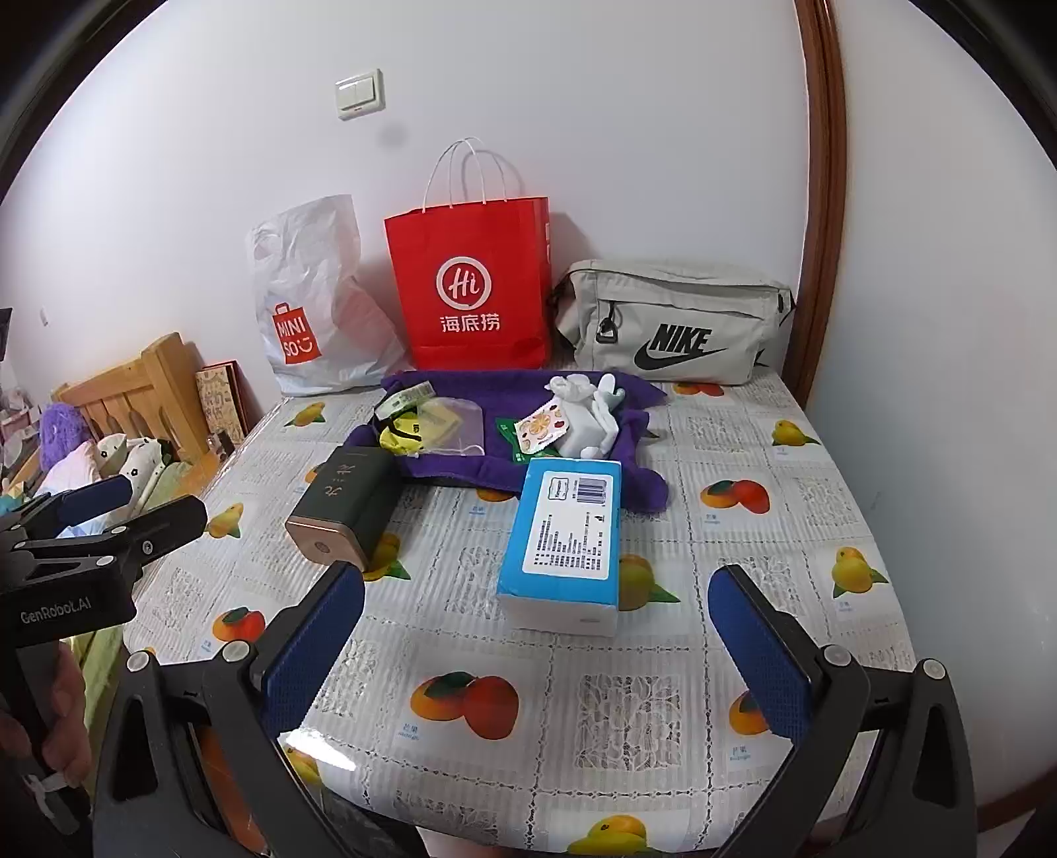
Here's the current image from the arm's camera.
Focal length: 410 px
closer to viewer the purple towel at pixel column 512, row 395 vs the white toy at pixel column 585, row 403 - The white toy.
the white toy at pixel column 585, row 403 / the blue tissue pack at pixel column 559, row 582 distance - 25.0 cm.
the blue tissue pack_width - 8.7 cm.
the blue tissue pack range from camera - 28.5 cm.
